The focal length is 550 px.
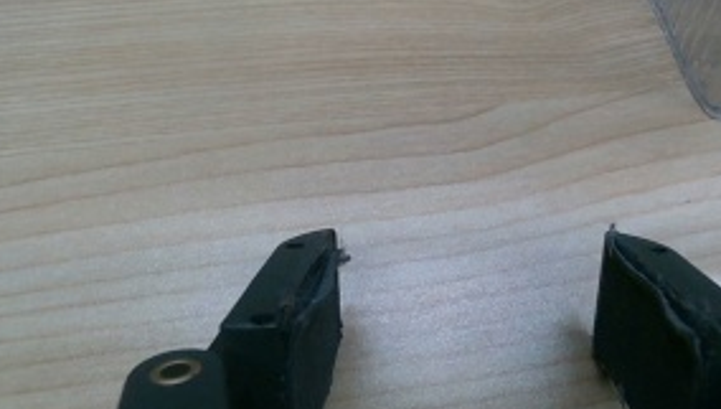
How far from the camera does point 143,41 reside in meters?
0.162

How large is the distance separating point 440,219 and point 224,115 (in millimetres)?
62

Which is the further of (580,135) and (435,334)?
(580,135)

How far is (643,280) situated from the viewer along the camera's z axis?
7.5 cm

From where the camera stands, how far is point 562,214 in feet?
0.393

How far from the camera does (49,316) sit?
0.116m

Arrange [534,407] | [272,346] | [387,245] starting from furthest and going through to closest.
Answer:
[387,245] > [534,407] > [272,346]

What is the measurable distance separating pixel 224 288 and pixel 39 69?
0.291ft

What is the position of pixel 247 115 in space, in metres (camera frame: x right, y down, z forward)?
(-0.028, -0.022, 0.143)

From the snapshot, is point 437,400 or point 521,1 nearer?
point 437,400

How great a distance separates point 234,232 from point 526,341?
6.7 cm

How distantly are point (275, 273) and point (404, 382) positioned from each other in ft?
0.120

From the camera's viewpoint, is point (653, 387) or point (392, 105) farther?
point (392, 105)

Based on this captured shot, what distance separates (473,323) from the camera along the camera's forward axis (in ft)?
0.352

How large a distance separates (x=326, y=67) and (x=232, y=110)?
0.027m

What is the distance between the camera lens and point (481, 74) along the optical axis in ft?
0.478

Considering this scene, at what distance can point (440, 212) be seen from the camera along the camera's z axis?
4.83 inches

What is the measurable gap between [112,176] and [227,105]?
0.032m

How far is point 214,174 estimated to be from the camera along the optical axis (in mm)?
134

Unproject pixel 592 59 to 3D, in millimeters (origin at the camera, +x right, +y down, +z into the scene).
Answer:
(63, -39, 146)

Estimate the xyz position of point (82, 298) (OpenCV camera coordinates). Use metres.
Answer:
(-0.057, 0.020, 0.118)

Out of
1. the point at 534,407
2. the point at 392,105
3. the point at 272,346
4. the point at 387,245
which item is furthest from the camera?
the point at 392,105

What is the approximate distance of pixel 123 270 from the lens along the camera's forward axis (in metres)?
0.121
